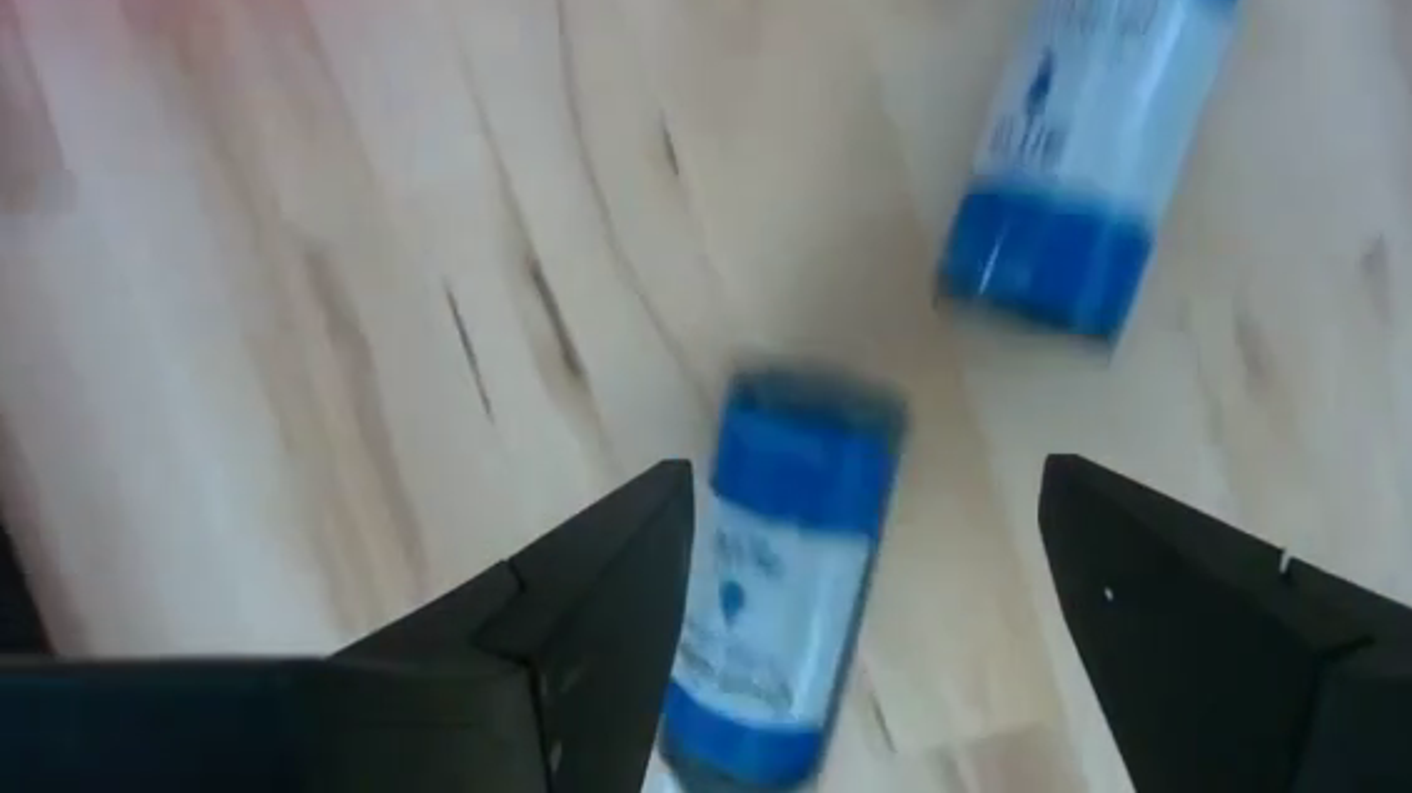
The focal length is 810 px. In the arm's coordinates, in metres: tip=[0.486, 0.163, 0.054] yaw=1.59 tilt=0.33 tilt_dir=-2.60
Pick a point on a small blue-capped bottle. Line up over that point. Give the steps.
Small blue-capped bottle: at (752, 544)
Where the gripper would land: (897, 438)
Error right in the image ≈ -0.024 m
Error up in the image ≈ -0.017 m
Image right, in the arm's axes = (cos(yaw), sin(yaw)) = (cos(1.59), sin(1.59)) = (-0.019, 1.000)
Image up, in the arm's axes = (-sin(yaw), cos(yaw)) = (-1.000, -0.019)
Move = error right * image right + error up * image up = -0.024 * (-0.019, 1.000) + (-0.017) * (-1.000, -0.019) = (0.017, -0.024) m
Target = tip + move = (0.486, 0.163) + (0.017, -0.024) = (0.503, 0.139) m
Distance to move = sqrt(0.017^2 + (-0.024)^2) = 0.029 m
Already lined up (within 0.02 m)? 0.029 >= 0.02, so no
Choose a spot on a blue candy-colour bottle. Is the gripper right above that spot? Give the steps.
Blue candy-colour bottle: at (1111, 71)
Where the gripper would land: (897, 438)
Error right in the image ≈ 0.035 m
Error up in the image ≈ 0.062 m
Image right, in the arm's axes = (cos(yaw), sin(yaw)) = (cos(1.59), sin(1.59)) = (-0.019, 1.000)
Image up, in the arm's axes = (-sin(yaw), cos(yaw)) = (-1.000, -0.019)
Move = error right * image right + error up * image up = 0.035 * (-0.019, 1.000) + 0.062 * (-1.000, -0.019) = (-0.063, 0.034) m
Target = tip + move = (0.486, 0.163) + (-0.063, 0.034) = (0.423, 0.197) m
Distance to move = sqrt((-0.063)^2 + 0.034^2) = 0.072 m
Lined up (within 0.02 m)? 0.072 >= 0.02, so no
